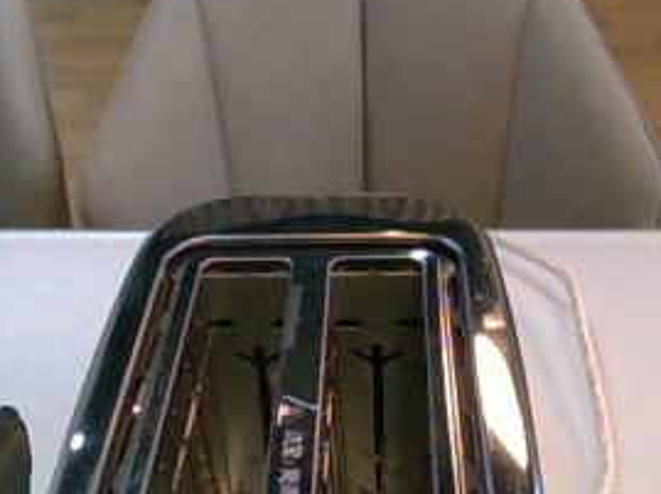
**Which is more close to camera, the point at (551, 65) or the toaster at (303, 478)?**
the toaster at (303, 478)

**In this picture, how far from the camera is the point at (207, 212) (centimeters)?**
43.6 cm

**Compute the depth of the point at (492, 411) in camera coordinates. Give it in centimeters.**
32.6 cm

**Assess if the point at (131, 170) is at a larger distance from the camera than the point at (210, 428). (yes/no)**
yes

